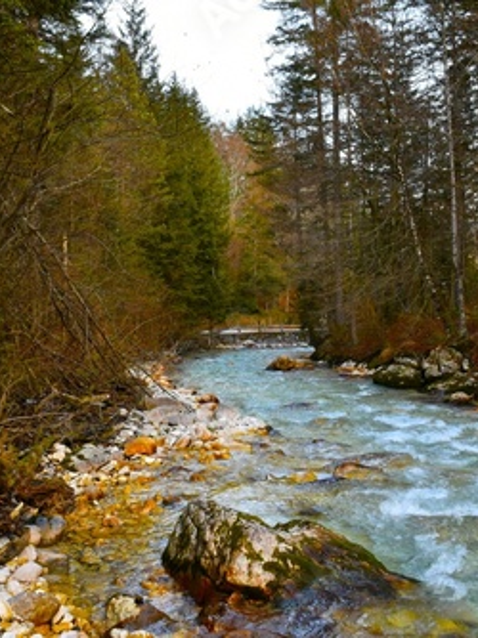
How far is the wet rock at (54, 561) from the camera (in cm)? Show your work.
Edges: (36, 560), (68, 560)
Actual size ~ 22.7 cm
Size in pixels = 68 - 36 = 32 px
Focal length ~ 560 px
Depth = focal length * actual size / size in pixels = 560 * 22.7 / 32 = 397.2 cm
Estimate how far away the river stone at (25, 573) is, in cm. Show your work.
Edges: (15, 580), (41, 565)
Actual size ~ 19.6 cm
Size in pixels = sqrt((41 - 15)**2 + (580 - 565)**2) = 30 px
Depth = focal length * actual size / size in pixels = 560 * 19.6 / 30 = 365.9 cm
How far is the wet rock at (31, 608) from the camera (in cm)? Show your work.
Edges: (8, 603), (61, 603)
Actual size ~ 30.7 cm
Size in pixels = 61 - 8 = 53 px
Depth = focal length * actual size / size in pixels = 560 * 30.7 / 53 = 324.4 cm
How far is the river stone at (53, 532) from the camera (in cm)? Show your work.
Edges: (51, 515), (51, 544)
Actual size ~ 22.6 cm
Size in pixels = 544 - 515 = 29 px
Depth = focal length * actual size / size in pixels = 560 * 22.6 / 29 = 436.4 cm
